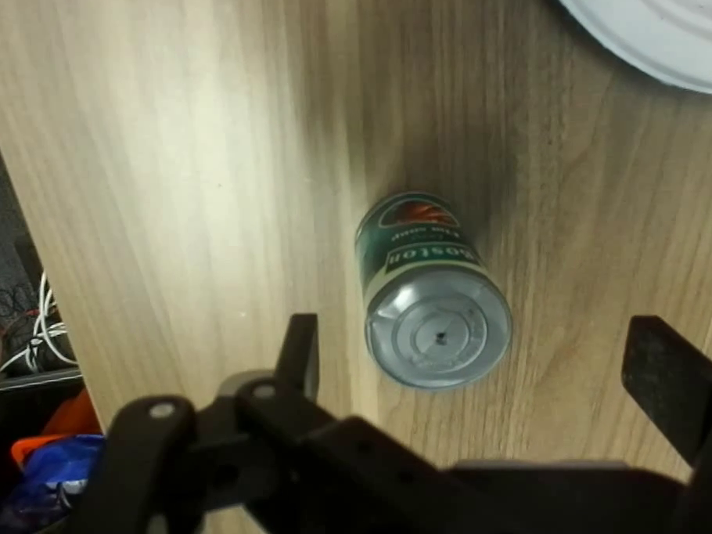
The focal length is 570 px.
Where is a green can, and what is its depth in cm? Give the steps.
Pixel: (436, 291)
Edges: (364, 329), (480, 259)
Apparent size = √((480 - 364)² + (329 - 259)²) = 135 px
Real size ≈ 4.1 cm
Depth = focal length × real size / apparent size = 570 × 4.1 / 135 = 17.3 cm
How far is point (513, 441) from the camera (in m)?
0.288
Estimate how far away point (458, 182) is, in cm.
22.1
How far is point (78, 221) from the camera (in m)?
0.219
